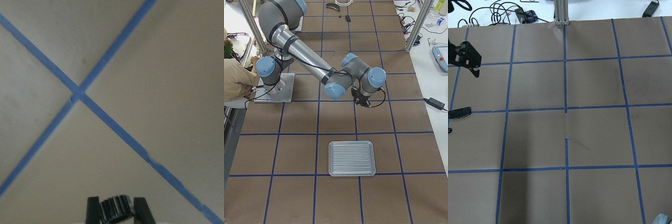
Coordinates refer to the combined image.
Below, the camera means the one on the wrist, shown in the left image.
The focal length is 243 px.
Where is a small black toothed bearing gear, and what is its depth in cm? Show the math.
Position in the image: (117, 211)
Endpoints: (113, 196), (119, 222)
Span in pixels = √((119 − 113)² + (222 − 196)²) = 27 px
True span ≈ 1.5 cm
Depth = focal length × true span ÷ span in pixels = 243 × 1.5 ÷ 27 = 13.5 cm
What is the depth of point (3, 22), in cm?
30.8
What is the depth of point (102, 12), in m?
0.273
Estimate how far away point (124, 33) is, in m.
0.269
